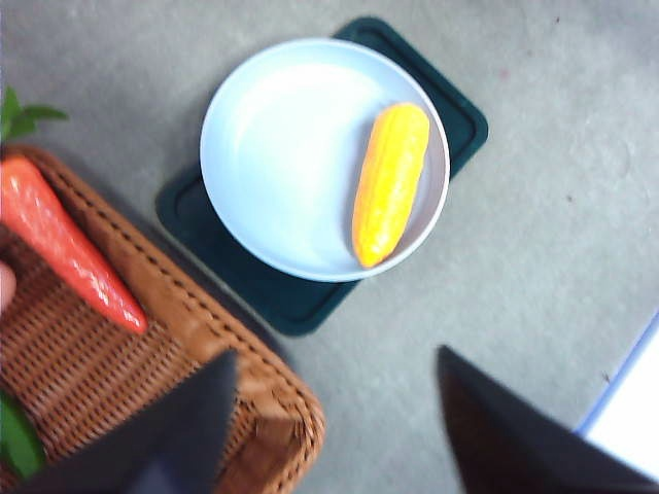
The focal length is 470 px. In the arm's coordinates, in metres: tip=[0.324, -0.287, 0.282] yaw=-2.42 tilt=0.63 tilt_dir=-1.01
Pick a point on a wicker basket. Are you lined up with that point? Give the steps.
Wicker basket: pixel (80, 375)
Spot straight below the gripper: (301, 367)
Gap right in the picture ≈ -0.156 m
Gap up in the picture ≈ -0.005 m
Picture right, in the arm's axes = (cos(yaw), sin(yaw)) = (cos(-2.42), sin(-2.42)) = (-0.751, -0.661)
Picture up, in the arm's axes = (-sin(yaw), cos(yaw)) = (0.661, -0.751)
Move = gap right · picture right + gap up · picture up = -0.156 · (-0.751, -0.661) + (-0.005) · (0.661, -0.751) = (0.114, 0.107) m
Target = tip + move = (0.324, -0.287) + (0.114, 0.107) = (0.438, -0.180) m
Distance to move = √(0.114² + 0.107²) = 0.156 m
Lined up (within 0.02 m)? 0.156 ≥ 0.02, so no
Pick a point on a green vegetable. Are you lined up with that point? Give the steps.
Green vegetable: pixel (19, 118)
Spot straight below the gripper: (301, 367)
Gap right in the picture ≈ -0.182 m
Gap up in the picture ≈ 0.150 m
Picture right, in the arm's axes = (cos(yaw), sin(yaw)) = (cos(-2.42), sin(-2.42)) = (-0.751, -0.661)
Picture up, in the arm's axes = (-sin(yaw), cos(yaw)) = (0.661, -0.751)
Move = gap right · picture right + gap up · picture up = -0.182 · (-0.751, -0.661) + 0.150 · (0.661, -0.751) = (0.236, 0.008) m
Target = tip + move = (0.324, -0.287) + (0.236, 0.008) = (0.560, -0.279) m
Distance to move = √(0.236² + 0.008²) = 0.236 m
Lined up (within 0.02 m)? 0.236 ≥ 0.02, so no
